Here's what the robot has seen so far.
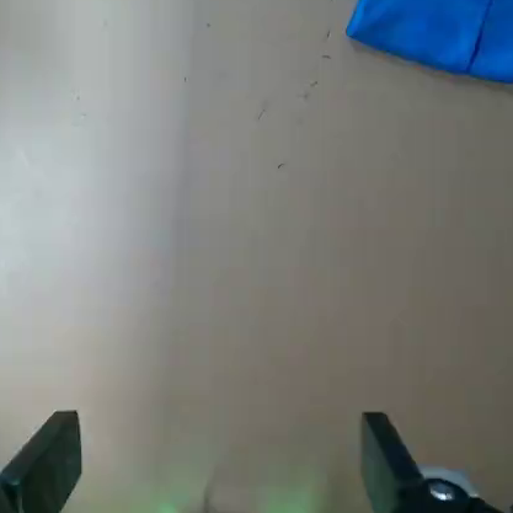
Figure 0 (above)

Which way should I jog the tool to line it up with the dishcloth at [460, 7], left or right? Going by the photo, right.
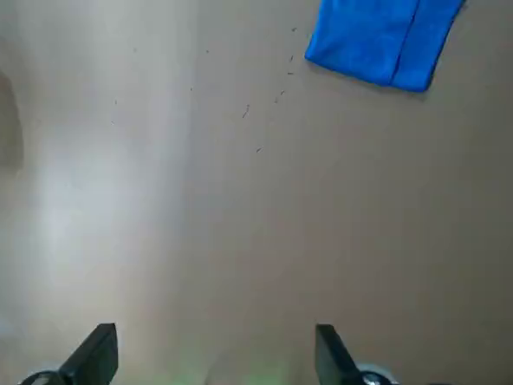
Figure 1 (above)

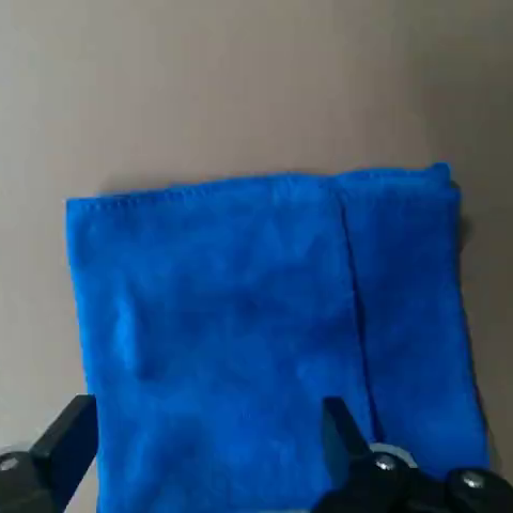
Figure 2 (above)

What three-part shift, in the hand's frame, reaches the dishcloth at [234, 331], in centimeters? Move 0.9 cm right, 2.1 cm up and 2.1 cm forward.
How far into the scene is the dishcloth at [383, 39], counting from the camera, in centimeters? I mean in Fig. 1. About 44.0 cm.
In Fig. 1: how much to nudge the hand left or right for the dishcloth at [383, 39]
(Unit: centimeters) 20.1 cm right or so.
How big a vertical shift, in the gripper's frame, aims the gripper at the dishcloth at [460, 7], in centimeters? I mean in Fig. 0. The dishcloth at [460, 7] is 24.5 cm up.
